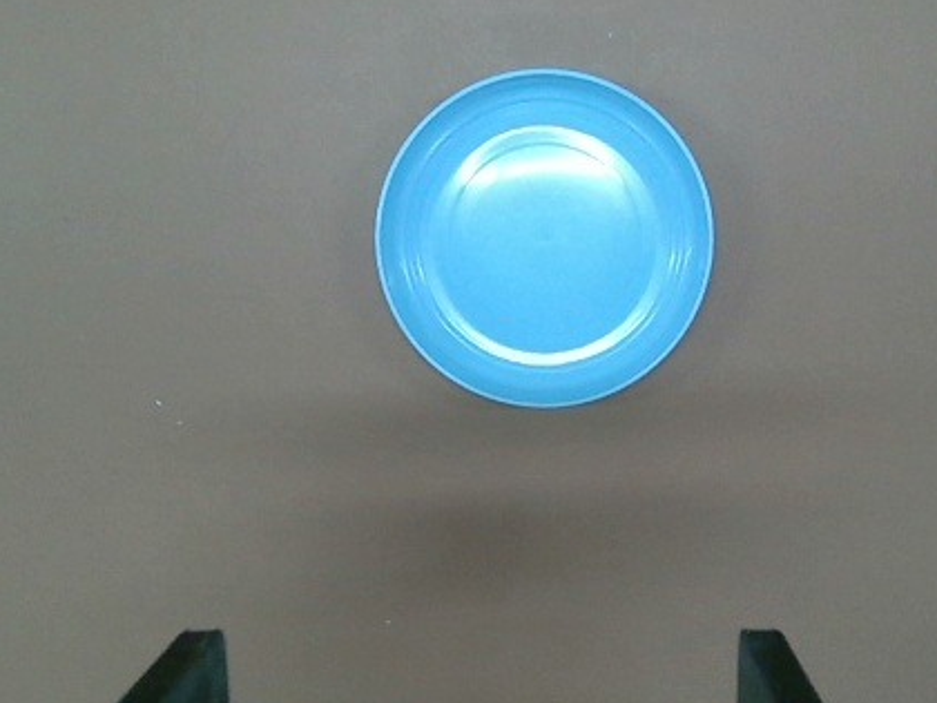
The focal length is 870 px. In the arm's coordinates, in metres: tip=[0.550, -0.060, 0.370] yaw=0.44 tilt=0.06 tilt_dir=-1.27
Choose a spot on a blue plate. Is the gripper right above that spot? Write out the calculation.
Blue plate: at (545, 206)
Going straight down, the gripper lands at: (528, 337)
Error right in the picture ≈ 0.012 m
Error up in the picture ≈ 0.079 m
Picture right, in the arm's axes = (cos(yaw), sin(yaw)) = (cos(0.44), sin(0.44)) = (0.905, 0.426)
Picture up, in the arm's axes = (-sin(yaw), cos(yaw)) = (-0.426, 0.905)
Move = error right × picture right + error up × picture up = 0.012 × (0.905, 0.426) + 0.079 × (-0.426, 0.905) = (-0.023, 0.077) m
Target = tip + move = (0.550, -0.060) + (-0.023, 0.077) = (0.527, 0.017) m
Distance to move = √((-0.023)² + 0.077²) = 0.080 m
Lined up (within 0.02 m)? 0.080 ≥ 0.02, so no
